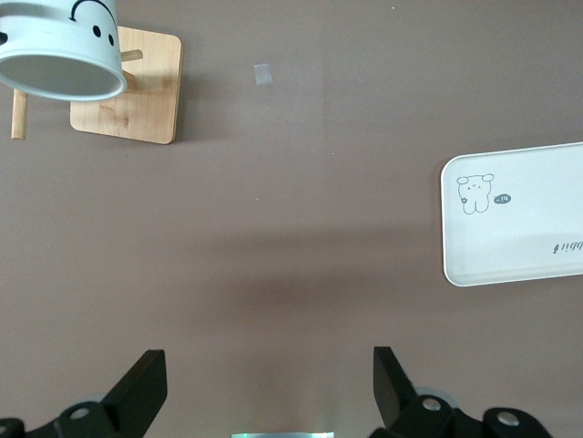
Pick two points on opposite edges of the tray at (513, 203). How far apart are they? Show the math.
Physical size ≈ 21.9 cm
Edges: (507, 151), (520, 279)
Size in the image = √((520 − 507)² + (279 − 151)²) = 129 px
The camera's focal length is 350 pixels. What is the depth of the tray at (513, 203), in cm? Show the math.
Depth = focal length × physical size / size in the image = 350 × 21.9 / 129 = 59.4 cm
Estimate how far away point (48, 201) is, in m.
0.575
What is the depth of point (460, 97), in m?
0.544
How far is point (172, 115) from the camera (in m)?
0.541
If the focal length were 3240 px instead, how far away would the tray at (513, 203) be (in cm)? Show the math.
Depth = focal length × physical size / size in the image = 3240 × 21.9 / 129 = 550.0 cm
